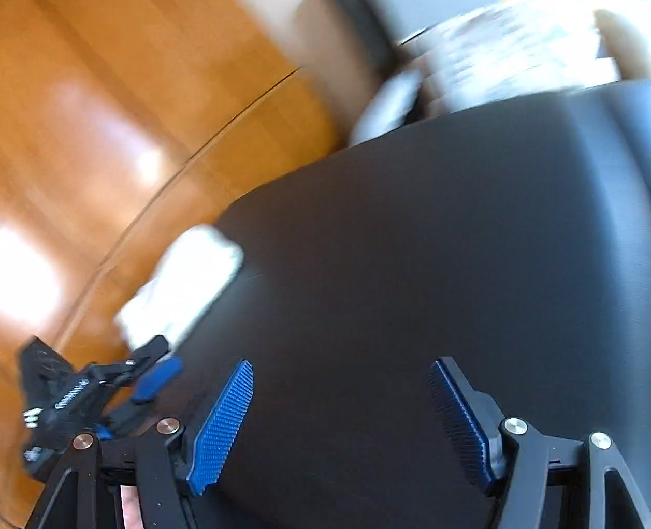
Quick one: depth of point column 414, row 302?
Estimated at 24.7 centimetres.
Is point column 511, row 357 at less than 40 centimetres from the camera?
Yes.
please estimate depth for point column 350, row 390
About 22.8 centimetres from the camera.
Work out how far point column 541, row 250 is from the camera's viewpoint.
Looks like 19.7 centimetres.
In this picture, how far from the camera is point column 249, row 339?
It's 36.1 centimetres away.
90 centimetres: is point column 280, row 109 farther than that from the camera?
Yes.
